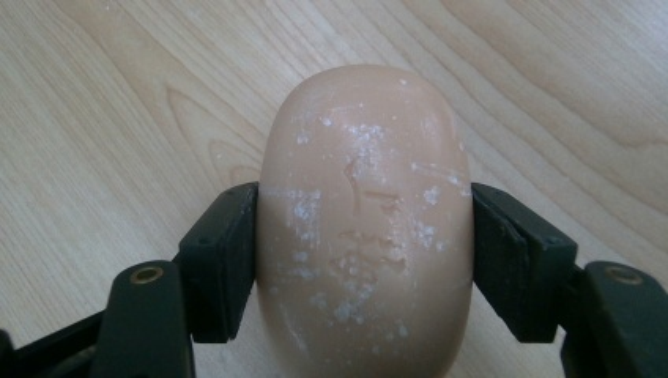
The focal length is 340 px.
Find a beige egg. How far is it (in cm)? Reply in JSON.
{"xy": [364, 211], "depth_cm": 7.0}
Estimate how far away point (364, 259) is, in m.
0.069
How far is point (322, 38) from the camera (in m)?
0.146
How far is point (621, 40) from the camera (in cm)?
13.6
